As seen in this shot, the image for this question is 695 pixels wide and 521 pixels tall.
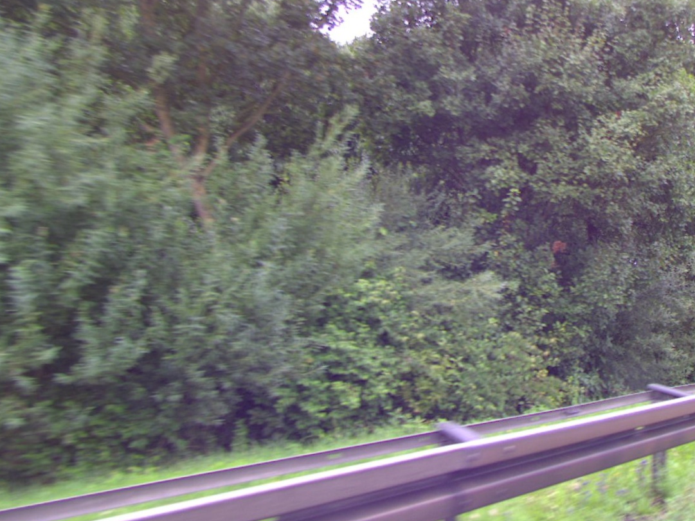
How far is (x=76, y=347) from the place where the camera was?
665cm

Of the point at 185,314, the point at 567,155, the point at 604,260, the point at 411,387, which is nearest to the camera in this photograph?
the point at 185,314

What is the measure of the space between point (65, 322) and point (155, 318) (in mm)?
1753

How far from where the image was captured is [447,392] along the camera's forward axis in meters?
8.60

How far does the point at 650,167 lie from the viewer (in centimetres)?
959

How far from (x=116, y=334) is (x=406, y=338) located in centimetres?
388

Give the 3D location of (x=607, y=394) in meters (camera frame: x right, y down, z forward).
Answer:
(5.18, 2.57, 12.08)

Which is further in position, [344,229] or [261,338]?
[344,229]

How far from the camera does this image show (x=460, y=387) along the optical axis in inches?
328

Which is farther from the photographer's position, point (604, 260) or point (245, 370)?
point (604, 260)

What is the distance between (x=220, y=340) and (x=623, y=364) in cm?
867

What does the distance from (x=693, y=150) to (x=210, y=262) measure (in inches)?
360

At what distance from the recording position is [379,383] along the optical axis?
805 cm

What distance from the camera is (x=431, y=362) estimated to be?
8.42 m

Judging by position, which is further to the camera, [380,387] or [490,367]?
[490,367]

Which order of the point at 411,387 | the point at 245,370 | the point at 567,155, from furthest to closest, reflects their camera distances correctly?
the point at 567,155 → the point at 411,387 → the point at 245,370

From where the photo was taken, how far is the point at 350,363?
311 inches

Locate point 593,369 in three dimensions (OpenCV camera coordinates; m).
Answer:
(4.79, 2.04, 11.88)

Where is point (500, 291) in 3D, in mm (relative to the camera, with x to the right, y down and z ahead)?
(2335, 457, 9512)

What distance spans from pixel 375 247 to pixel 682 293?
6663mm

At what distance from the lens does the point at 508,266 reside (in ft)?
33.1

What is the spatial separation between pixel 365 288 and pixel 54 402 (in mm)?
3557

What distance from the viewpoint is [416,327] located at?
8899 millimetres
